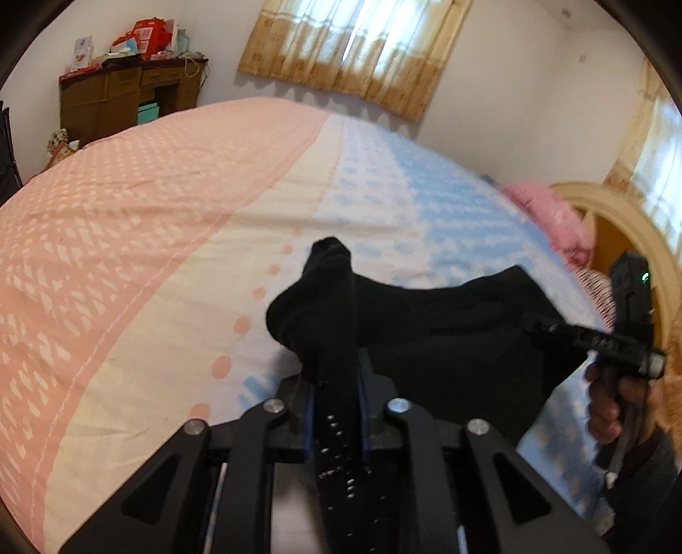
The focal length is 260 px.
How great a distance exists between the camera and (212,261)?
18.8 cm

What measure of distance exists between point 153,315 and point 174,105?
7.327 feet

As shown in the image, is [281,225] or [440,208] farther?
[440,208]

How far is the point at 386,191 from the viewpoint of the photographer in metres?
0.429

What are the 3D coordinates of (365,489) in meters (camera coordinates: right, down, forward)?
(0.013, 0.079, 0.081)

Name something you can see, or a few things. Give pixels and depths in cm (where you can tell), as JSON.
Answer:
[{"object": "wooden headboard", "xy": [614, 221]}, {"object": "bed", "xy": [149, 238], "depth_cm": 17.6}, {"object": "brown cluttered desk", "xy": [124, 102]}, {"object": "pink pillow", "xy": [550, 217], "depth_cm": 89.3}]

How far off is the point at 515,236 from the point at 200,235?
29.66 inches

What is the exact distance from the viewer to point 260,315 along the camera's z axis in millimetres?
172

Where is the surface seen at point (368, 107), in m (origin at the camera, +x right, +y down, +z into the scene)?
(0.296, -1.489, 1.729)

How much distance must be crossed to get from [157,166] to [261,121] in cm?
42.5

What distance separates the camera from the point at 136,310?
13.2cm

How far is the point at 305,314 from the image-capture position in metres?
0.117

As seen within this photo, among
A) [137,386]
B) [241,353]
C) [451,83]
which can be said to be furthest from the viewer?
[451,83]

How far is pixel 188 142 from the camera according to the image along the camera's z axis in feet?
1.104

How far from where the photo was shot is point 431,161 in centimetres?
91.2

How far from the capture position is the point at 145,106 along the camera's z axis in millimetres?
1120

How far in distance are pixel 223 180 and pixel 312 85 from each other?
6.452 ft

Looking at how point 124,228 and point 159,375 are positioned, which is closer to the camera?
point 159,375
